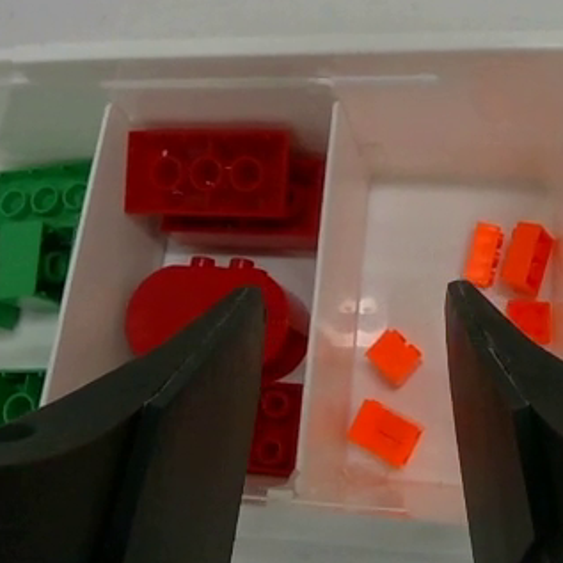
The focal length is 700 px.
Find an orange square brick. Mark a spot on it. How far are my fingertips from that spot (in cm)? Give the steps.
Where the fingertips would meet: at (353, 298), depth ≈ 14.9 cm
Orange square brick: at (388, 434), depth ≈ 24.7 cm
Ahead = object depth - fingertip depth = 24.7 - 14.9 = 9.8 cm
Right of the fingertips ≈ 0.9 cm
Down from the fingertips ≈ 6.1 cm
Distance = sqrt(ahead^2 + right^2 + down^2) = sqrt(9.8^2 + 0.9^2 + 6.1^2) = 11.6 cm
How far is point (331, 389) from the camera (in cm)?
23.5
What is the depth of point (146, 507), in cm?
7.6
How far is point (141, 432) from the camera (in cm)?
7.7
